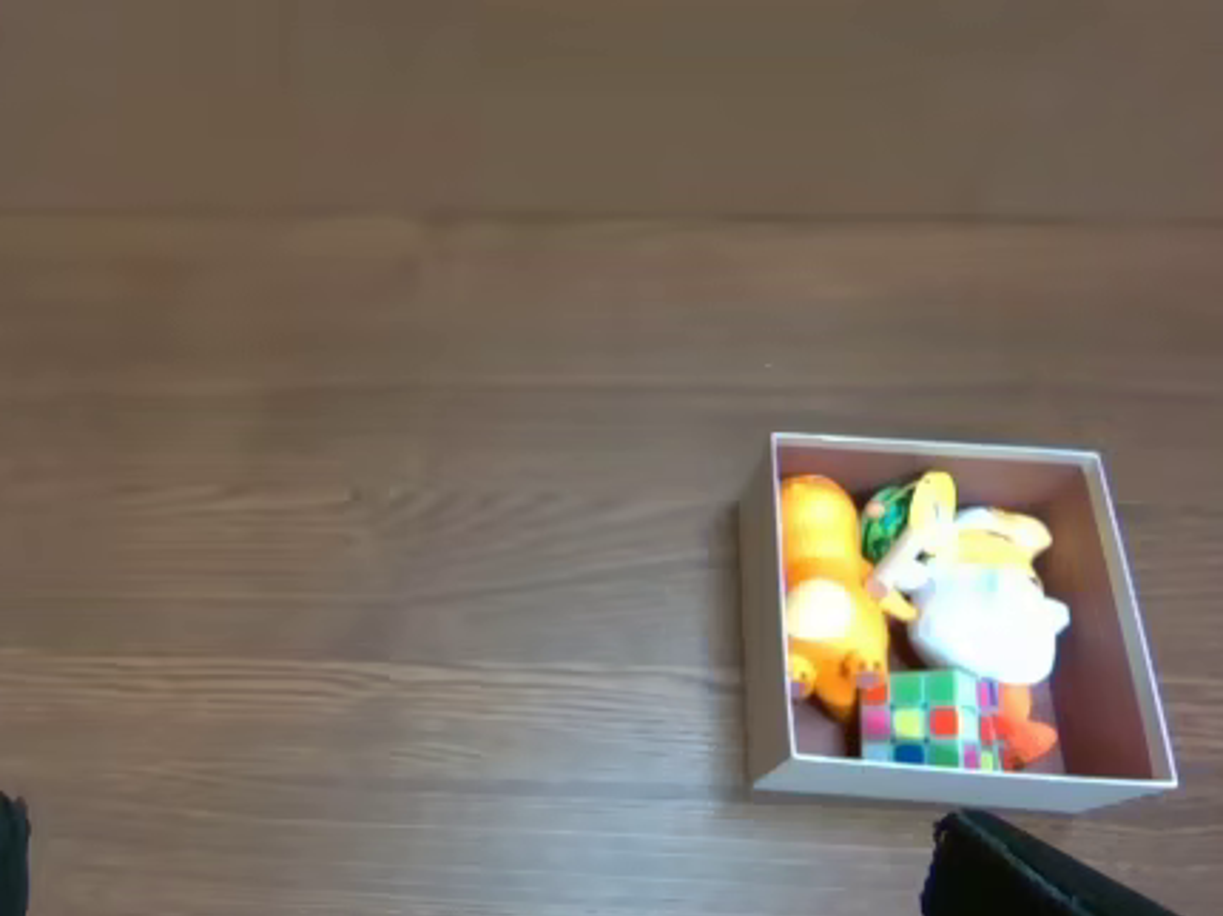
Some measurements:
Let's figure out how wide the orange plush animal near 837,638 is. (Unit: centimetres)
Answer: Probably around 4.6 cm.
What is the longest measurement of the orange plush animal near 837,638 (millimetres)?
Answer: Probably 141 mm.
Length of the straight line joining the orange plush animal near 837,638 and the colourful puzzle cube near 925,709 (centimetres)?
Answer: Somewhere around 5.8 cm.
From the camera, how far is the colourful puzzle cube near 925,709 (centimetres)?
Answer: About 49.7 cm from the camera.
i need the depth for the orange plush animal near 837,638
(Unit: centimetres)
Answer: Around 51.5 cm.
